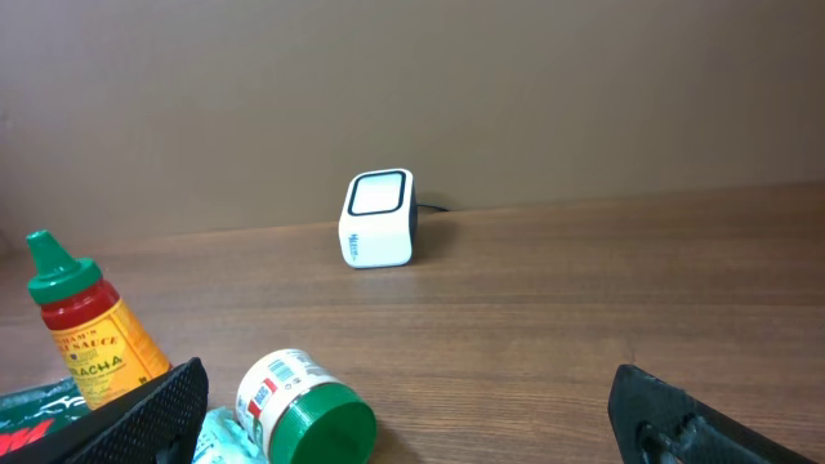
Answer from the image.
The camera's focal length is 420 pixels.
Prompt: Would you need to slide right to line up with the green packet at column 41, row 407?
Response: no

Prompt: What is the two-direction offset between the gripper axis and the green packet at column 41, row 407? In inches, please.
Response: Move 12.7 in to the left and 8.7 in down.

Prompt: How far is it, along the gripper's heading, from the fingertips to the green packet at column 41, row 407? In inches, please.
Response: Estimated 7.5 in.

